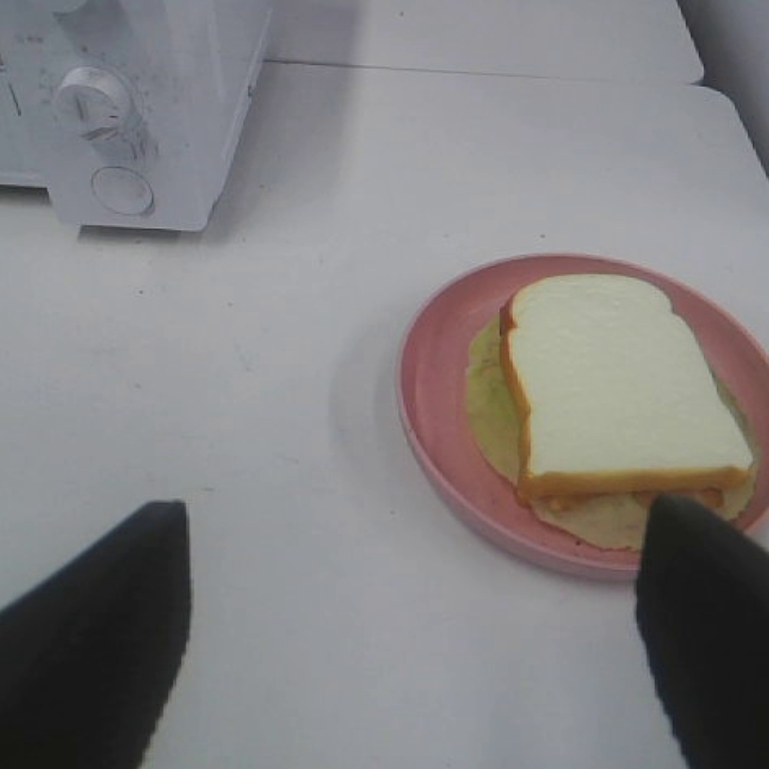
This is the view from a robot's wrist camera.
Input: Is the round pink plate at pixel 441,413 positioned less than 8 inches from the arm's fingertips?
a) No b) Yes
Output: a) No
